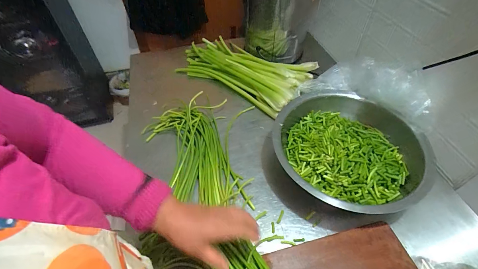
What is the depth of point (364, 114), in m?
0.590
